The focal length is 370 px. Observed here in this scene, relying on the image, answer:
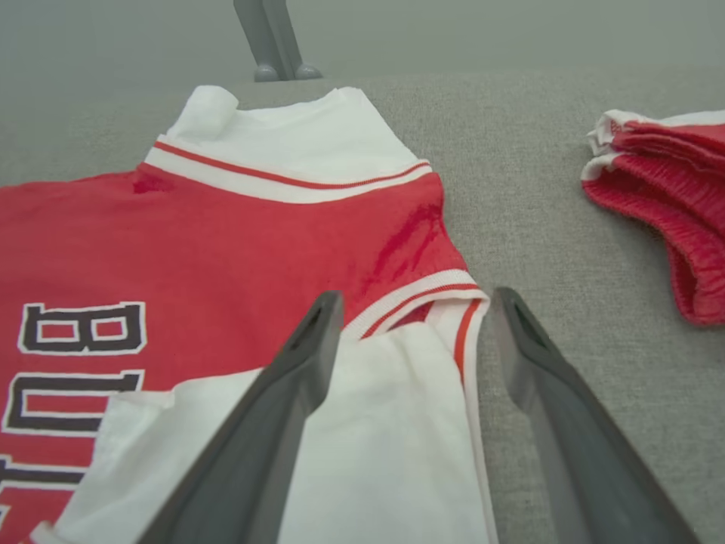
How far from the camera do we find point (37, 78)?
653 mm

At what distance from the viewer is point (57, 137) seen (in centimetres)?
29.2

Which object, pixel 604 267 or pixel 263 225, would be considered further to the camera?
pixel 263 225

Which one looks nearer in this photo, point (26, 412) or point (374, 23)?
point (26, 412)

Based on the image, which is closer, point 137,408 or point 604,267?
point 137,408

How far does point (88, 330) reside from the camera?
177 mm

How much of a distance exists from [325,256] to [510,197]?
0.102 m

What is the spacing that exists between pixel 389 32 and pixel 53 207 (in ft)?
1.576

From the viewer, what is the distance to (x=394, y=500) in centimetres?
11.2

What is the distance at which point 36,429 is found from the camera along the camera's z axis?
0.507 ft

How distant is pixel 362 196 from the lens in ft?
0.619

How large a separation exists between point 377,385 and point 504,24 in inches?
22.34

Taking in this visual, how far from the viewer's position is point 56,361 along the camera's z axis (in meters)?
0.170

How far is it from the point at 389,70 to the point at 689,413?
0.584 meters

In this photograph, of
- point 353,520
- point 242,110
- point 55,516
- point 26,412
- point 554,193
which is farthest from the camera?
point 242,110

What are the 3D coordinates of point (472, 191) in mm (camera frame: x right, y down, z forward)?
(59, -44, 196)

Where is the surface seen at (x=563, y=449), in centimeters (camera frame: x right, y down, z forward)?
(3.5, 3.1, 6.1)

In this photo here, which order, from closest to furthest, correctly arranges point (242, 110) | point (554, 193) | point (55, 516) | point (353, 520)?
1. point (353, 520)
2. point (55, 516)
3. point (554, 193)
4. point (242, 110)

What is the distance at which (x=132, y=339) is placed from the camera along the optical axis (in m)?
0.170

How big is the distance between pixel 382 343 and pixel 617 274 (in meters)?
0.113

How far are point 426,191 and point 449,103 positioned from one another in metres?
0.114

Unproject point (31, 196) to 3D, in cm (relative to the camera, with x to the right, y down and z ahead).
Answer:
(-20.2, -4.7, 24.2)

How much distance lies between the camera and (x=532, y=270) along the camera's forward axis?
0.537 ft
